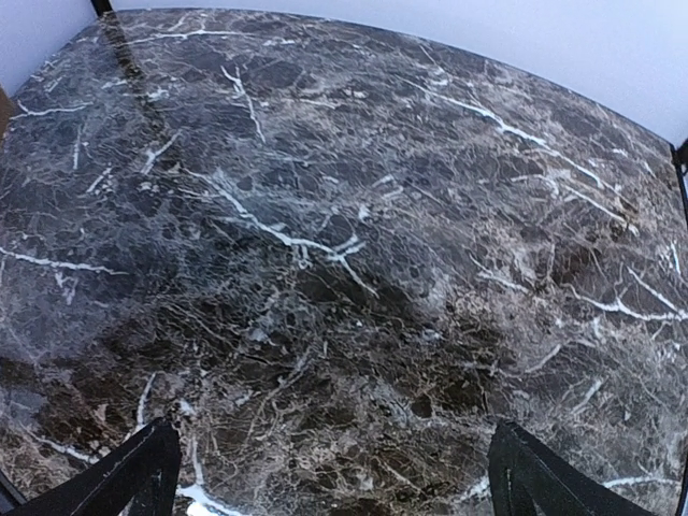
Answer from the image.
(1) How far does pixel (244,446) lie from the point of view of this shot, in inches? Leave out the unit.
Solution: 9.3
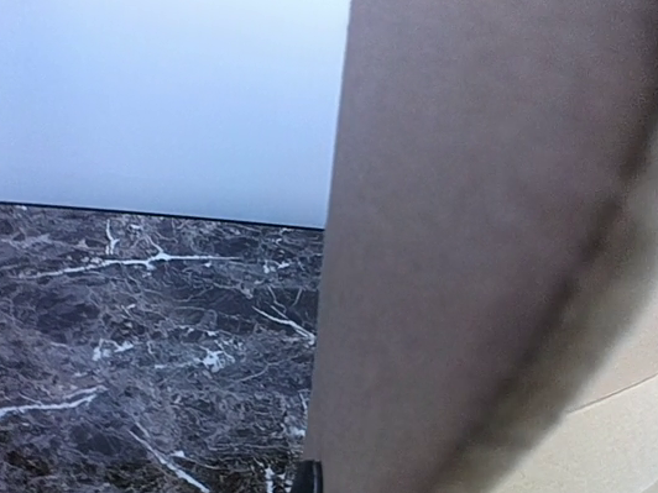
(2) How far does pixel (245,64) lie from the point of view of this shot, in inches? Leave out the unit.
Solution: 19.8
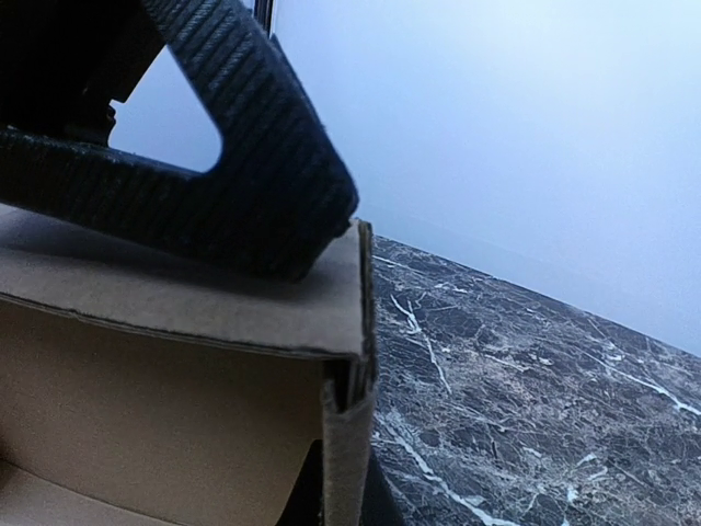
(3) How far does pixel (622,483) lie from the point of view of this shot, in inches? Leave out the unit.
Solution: 7.5
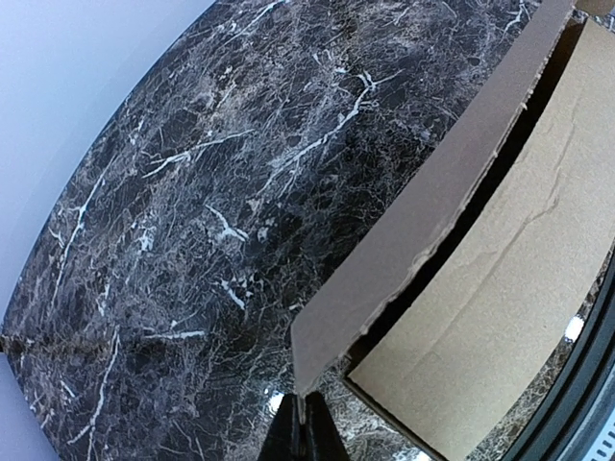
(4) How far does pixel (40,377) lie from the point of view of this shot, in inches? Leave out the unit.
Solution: 15.2
